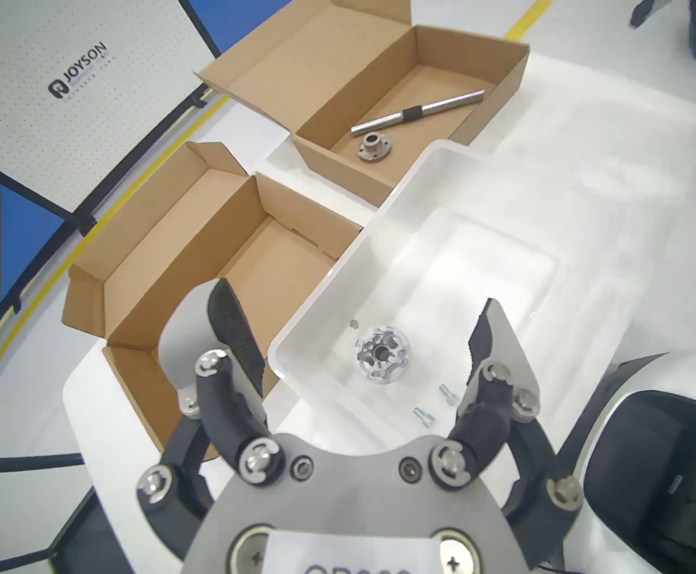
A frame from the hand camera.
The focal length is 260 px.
How far from the camera would you say the slotted metal hub located at (384, 354) is? Roughly is fine. Spell it out. Answer: twenty-seven centimetres
How far from the camera would you say the spot at (132, 230) is? Roughly is fine. Spell it out. Answer: forty-eight centimetres
How far from the camera would you say the spot at (274, 58) is? Roughly is fine. Spell it out. Answer: forty-four centimetres
How far from the camera would you say the spot at (172, 72) is? Roughly is fine. Spell it out. Answer: one hundred fifty-three centimetres
